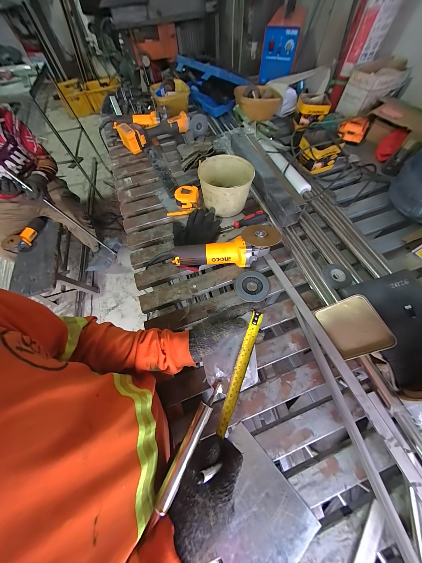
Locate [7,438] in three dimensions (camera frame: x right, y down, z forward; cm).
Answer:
(-14.5, 11.2, 13.4)

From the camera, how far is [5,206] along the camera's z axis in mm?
1174

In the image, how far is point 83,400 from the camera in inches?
8.11

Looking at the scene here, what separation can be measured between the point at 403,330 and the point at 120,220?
2.066 m

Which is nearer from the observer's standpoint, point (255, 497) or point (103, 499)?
point (103, 499)

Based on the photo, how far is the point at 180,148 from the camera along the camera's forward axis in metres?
0.796

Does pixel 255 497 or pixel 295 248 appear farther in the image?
pixel 295 248

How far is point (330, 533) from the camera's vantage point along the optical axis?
310 millimetres

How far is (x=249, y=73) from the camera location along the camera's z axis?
1.226 meters

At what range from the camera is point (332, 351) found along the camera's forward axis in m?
0.420

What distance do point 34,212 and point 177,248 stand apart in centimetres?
135.8

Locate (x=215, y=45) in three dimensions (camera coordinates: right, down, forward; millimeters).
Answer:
(41, -2264, 1802)

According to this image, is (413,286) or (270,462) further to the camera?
(413,286)

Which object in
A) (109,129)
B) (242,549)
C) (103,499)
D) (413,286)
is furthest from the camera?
(109,129)

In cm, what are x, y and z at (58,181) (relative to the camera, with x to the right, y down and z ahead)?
(-105.1, -68.9, 129.3)

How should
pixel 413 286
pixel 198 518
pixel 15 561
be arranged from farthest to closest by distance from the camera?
pixel 413 286 → pixel 198 518 → pixel 15 561

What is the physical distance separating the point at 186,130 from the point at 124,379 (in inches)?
38.70

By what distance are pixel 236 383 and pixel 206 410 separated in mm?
79

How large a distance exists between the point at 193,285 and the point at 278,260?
25.9 cm

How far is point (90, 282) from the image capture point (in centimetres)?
155.6

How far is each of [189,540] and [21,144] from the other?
1.724 metres

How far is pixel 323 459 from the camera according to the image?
0.352 metres

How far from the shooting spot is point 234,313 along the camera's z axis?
0.375 metres
